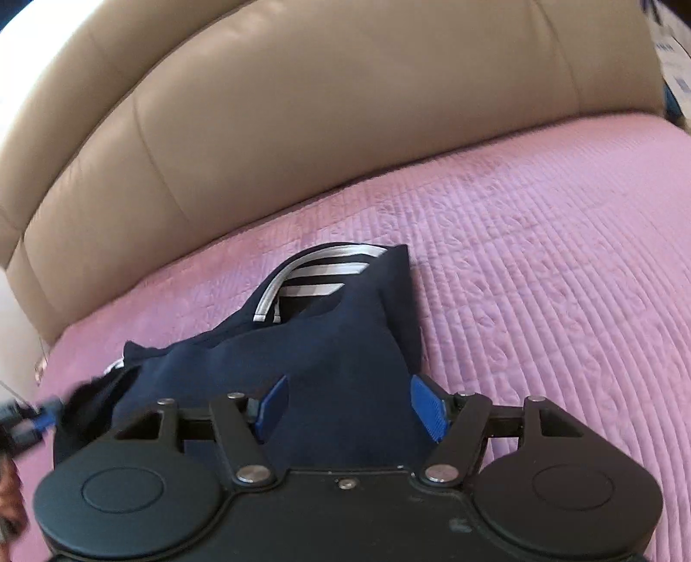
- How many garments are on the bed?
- There is one garment on the bed.
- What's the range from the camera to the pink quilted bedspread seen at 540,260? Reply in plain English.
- About 245 millimeters.
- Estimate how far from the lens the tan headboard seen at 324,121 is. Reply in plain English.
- Its depth is about 388 millimeters.
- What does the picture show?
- A navy garment with white stripes lies on a pink quilted bedspread in front of a padded tan headboard, with a black gripper with blue fingertips in the foreground.
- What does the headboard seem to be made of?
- Padded leather or faux leather
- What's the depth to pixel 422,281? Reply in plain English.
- Estimated at 287 millimeters.
